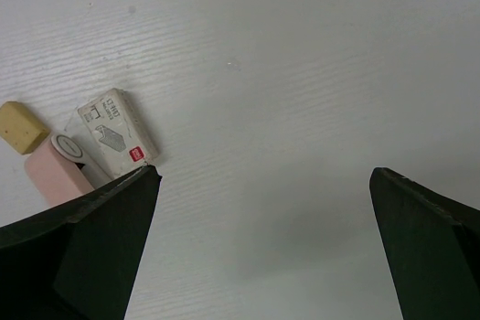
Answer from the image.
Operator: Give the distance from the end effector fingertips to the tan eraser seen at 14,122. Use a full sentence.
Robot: The straight-line distance between the gripper tips and the tan eraser seen at 14,122 is 19.4 centimeters.
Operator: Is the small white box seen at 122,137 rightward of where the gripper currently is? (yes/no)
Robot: No
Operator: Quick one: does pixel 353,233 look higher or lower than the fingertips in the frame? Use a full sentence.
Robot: Pixel 353,233 is lower in the frame.
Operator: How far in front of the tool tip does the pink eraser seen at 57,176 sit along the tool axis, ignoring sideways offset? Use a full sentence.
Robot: The axial distance from the jaws to the pink eraser seen at 57,176 is 3.8 centimeters.
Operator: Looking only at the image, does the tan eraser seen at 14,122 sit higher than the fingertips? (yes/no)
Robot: Yes.
